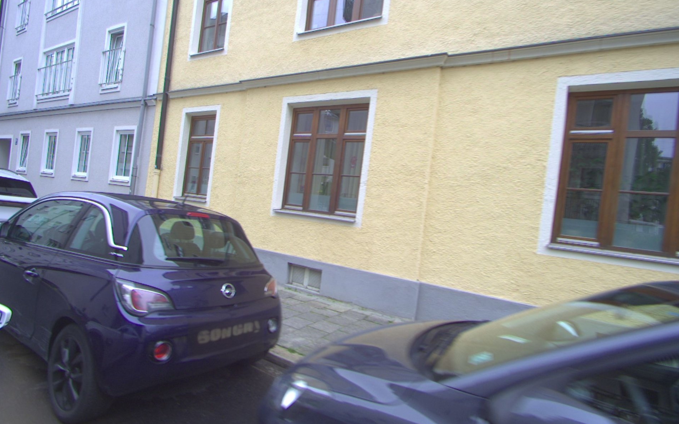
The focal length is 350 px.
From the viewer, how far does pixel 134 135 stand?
9.46 metres

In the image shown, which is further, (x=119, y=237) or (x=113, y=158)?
(x=113, y=158)

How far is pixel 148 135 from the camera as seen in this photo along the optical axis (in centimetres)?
934

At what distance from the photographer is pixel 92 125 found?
1096 cm

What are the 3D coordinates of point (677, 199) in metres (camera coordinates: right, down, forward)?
(3.84, -0.14, 3.98)

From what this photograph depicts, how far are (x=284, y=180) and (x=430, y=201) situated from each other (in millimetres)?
2924

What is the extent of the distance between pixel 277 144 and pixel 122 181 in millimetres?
5758

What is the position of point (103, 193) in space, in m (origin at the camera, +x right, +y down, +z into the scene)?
(-6.89, -0.51, 10.32)

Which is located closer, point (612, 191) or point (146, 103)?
point (612, 191)

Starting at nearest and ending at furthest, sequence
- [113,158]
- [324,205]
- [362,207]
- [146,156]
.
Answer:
1. [362,207]
2. [324,205]
3. [146,156]
4. [113,158]

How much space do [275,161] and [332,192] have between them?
4.52ft

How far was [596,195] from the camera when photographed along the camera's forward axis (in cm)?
475

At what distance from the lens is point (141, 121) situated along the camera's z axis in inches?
367

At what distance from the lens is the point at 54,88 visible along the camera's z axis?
12.4m

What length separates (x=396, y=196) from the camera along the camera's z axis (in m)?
5.50

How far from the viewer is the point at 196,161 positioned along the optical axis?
8903 millimetres

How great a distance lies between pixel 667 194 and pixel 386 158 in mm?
3645

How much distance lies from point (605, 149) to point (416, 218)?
2.65m

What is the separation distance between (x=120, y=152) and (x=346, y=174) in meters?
7.39

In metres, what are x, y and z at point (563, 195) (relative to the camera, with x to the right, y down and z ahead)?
(2.90, -0.20, 4.54)

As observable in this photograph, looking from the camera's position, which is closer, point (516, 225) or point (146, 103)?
point (516, 225)

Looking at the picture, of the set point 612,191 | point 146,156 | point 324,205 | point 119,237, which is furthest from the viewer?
point 146,156

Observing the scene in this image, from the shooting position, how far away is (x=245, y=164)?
288 inches
